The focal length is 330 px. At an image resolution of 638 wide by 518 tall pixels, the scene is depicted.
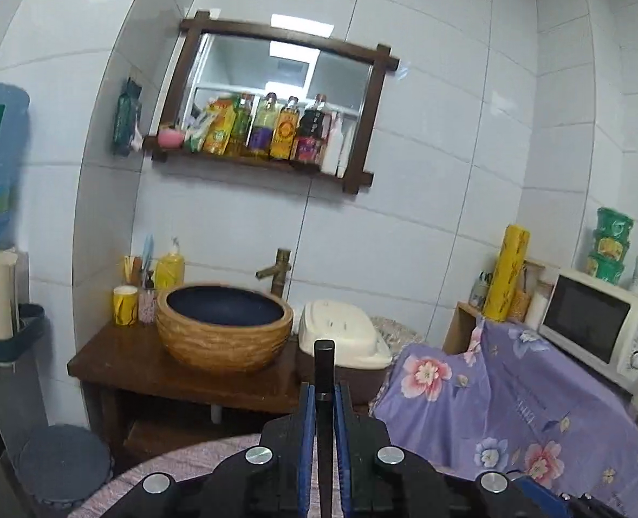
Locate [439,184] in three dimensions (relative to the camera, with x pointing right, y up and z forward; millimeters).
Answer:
(451, 292, 1186)

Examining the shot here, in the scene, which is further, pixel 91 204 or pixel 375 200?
pixel 375 200

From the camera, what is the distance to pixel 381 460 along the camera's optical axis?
2.71 inches

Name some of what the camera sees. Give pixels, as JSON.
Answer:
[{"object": "dark chopstick", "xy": [325, 458]}]

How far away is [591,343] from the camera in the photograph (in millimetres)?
703

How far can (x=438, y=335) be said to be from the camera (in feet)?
4.30

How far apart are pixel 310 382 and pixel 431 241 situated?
0.76 metres

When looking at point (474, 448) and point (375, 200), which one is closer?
point (474, 448)

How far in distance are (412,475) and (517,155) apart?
4.950ft

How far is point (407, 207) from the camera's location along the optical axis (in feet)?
3.88

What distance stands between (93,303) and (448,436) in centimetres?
105.8

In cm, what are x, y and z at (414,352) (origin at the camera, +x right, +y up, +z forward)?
(26.6, -25.7, 87.4)

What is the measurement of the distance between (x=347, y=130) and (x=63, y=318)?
3.443 feet

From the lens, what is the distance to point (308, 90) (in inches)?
41.84

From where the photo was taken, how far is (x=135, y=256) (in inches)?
41.30

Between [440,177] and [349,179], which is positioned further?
[440,177]

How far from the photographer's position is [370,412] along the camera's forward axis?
2.556ft

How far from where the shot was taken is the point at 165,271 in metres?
1.01
